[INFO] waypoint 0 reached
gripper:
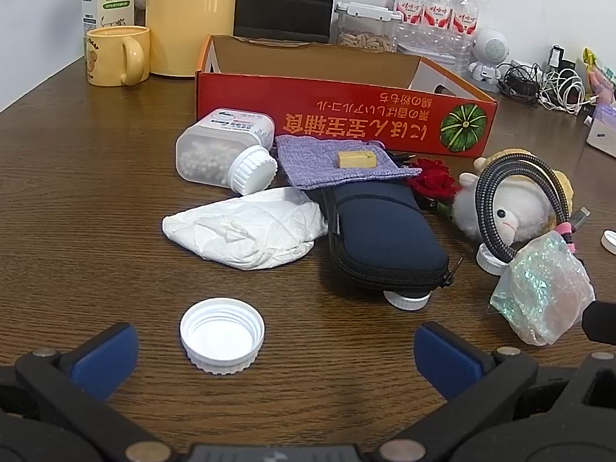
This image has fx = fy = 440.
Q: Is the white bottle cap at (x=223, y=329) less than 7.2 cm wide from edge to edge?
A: yes
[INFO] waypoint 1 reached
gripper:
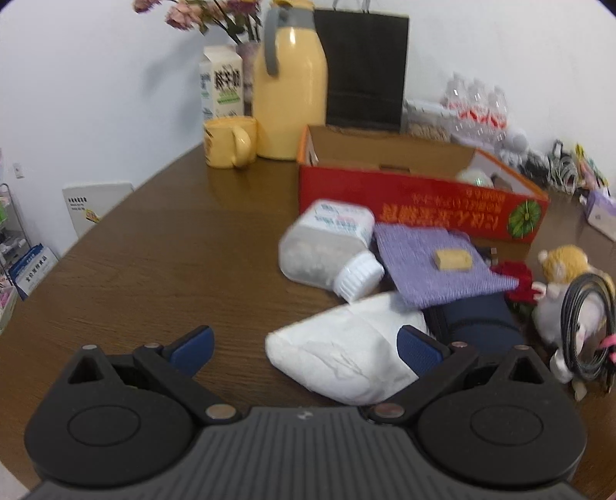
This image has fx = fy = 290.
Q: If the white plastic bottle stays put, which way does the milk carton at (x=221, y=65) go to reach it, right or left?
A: right
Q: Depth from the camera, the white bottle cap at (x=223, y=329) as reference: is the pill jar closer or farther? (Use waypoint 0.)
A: farther
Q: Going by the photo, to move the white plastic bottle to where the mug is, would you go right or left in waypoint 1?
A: left
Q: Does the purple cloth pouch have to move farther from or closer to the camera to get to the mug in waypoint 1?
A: farther
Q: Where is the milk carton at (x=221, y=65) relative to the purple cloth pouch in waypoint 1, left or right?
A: left
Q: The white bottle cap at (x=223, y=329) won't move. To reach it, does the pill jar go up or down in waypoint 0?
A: down
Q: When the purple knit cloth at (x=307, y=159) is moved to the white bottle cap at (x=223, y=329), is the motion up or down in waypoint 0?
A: down
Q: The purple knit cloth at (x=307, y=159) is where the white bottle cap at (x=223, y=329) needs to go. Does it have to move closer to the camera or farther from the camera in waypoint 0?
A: farther
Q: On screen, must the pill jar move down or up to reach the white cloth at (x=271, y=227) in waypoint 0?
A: down
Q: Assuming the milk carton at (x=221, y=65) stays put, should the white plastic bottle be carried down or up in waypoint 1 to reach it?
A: up
